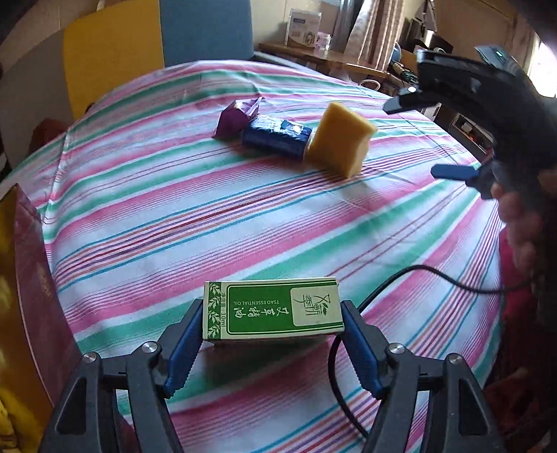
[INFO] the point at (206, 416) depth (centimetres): 8.4
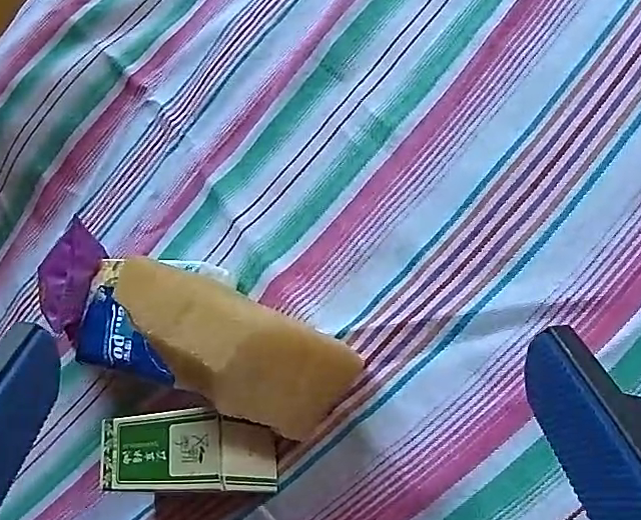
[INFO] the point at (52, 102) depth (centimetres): 35.5
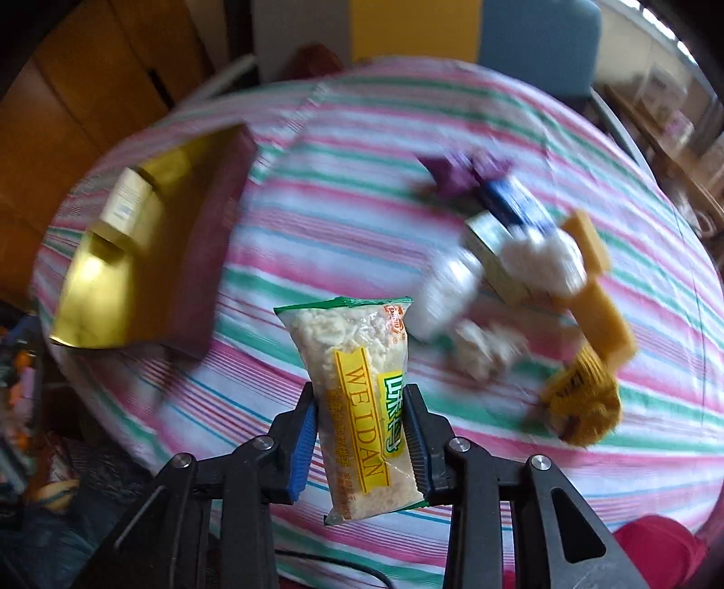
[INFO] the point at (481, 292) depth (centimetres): 20.6
